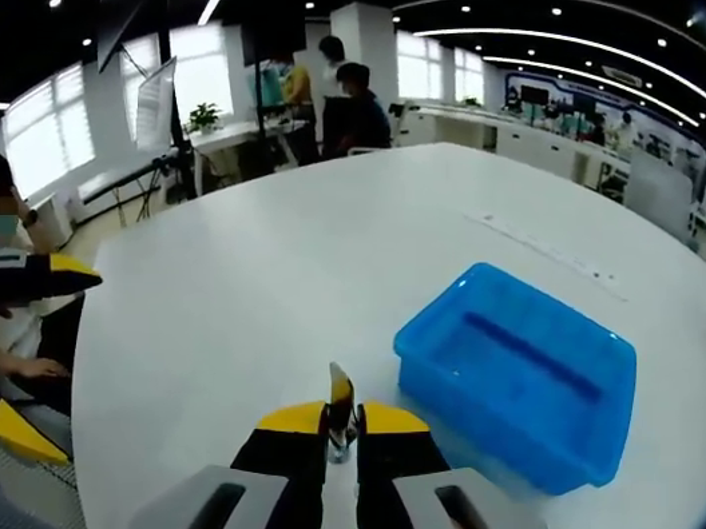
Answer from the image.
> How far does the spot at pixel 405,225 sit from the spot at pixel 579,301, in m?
0.258 metres
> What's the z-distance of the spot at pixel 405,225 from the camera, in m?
0.397 metres
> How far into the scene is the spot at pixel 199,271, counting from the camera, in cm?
31.6 centimetres
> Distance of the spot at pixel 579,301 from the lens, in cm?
24.7 centimetres
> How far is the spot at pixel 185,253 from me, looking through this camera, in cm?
35.6 centimetres
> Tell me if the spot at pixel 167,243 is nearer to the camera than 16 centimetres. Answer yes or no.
No
